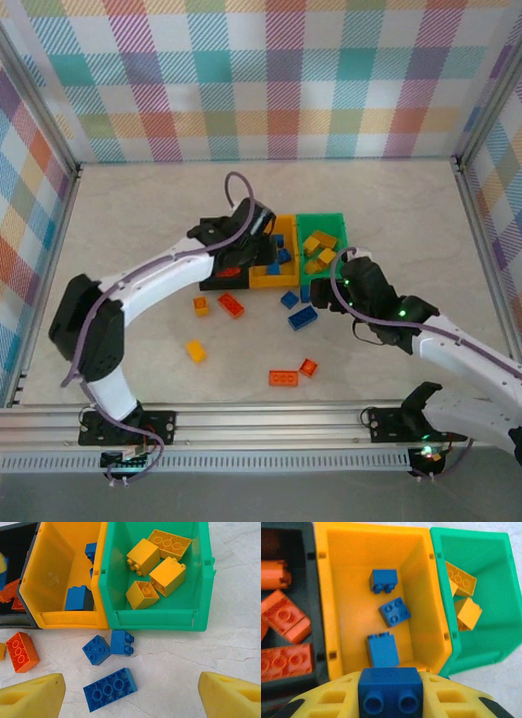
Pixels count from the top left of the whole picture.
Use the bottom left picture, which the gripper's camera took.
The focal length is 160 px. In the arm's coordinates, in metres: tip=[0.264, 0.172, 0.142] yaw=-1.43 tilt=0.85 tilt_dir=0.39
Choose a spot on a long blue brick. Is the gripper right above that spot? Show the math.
Long blue brick: pixel (110, 688)
Where the gripper would land: (158, 680)
Offset right in the image ~ -0.062 m
Offset up in the image ~ -0.009 m
Image right, in the arm's axes = (cos(yaw), sin(yaw)) = (cos(-1.43), sin(-1.43)) = (0.140, -0.990)
Image up, in the arm's axes = (-sin(yaw), cos(yaw)) = (0.990, 0.140)
Move = offset right * image right + offset up * image up = -0.062 * (0.140, -0.990) + (-0.009) * (0.990, 0.140) = (-0.018, 0.060) m
Target = tip + move = (0.264, 0.172) + (-0.018, 0.060) = (0.246, 0.232) m
Distance to move = sqrt((-0.018)**2 + 0.060**2) = 0.063 m
Lined up (within 0.02 m)? 0.063 >= 0.02, so no
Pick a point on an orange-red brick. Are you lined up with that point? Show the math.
Orange-red brick: pixel (22, 651)
Where the gripper would land: (158, 680)
Offset right in the image ~ -0.218 m
Offset up in the image ~ 0.047 m
Image right, in the arm's axes = (cos(yaw), sin(yaw)) = (cos(-1.43), sin(-1.43)) = (0.140, -0.990)
Image up, in the arm's axes = (-sin(yaw), cos(yaw)) = (0.990, 0.140)
Move = offset right * image right + offset up * image up = -0.218 * (0.140, -0.990) + 0.047 * (0.990, 0.140) = (0.016, 0.222) m
Target = tip + move = (0.264, 0.172) + (0.016, 0.222) = (0.280, 0.394) m
Distance to move = sqrt(0.016**2 + 0.222**2) = 0.223 m
Lined up (within 0.02 m)? 0.223 >= 0.02, so no
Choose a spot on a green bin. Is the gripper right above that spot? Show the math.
Green bin: pixel (155, 620)
Where the gripper would land: (158, 680)
Offset right in the image ~ 0.006 m
Offset up in the image ~ 0.070 m
Image right, in the arm's axes = (cos(yaw), sin(yaw)) = (cos(-1.43), sin(-1.43)) = (0.140, -0.990)
Image up, in the arm's axes = (-sin(yaw), cos(yaw)) = (0.990, 0.140)
Move = offset right * image right + offset up * image up = 0.006 * (0.140, -0.990) + 0.070 * (0.990, 0.140) = (0.070, 0.004) m
Target = tip + move = (0.264, 0.172) + (0.070, 0.004) = (0.334, 0.176) m
Distance to move = sqrt(0.070**2 + 0.004**2) = 0.070 m
Lined up (within 0.02 m)? 0.070 >= 0.02, so no
